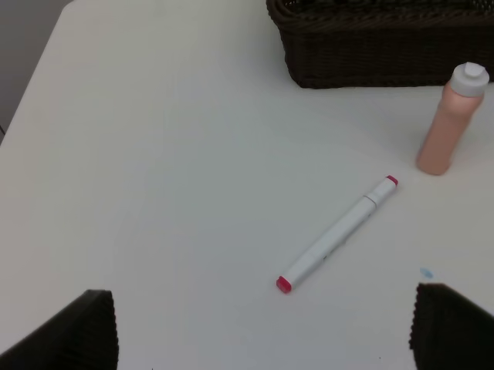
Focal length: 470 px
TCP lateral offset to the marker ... Right by 69 mm.
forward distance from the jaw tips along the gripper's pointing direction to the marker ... 236 mm.
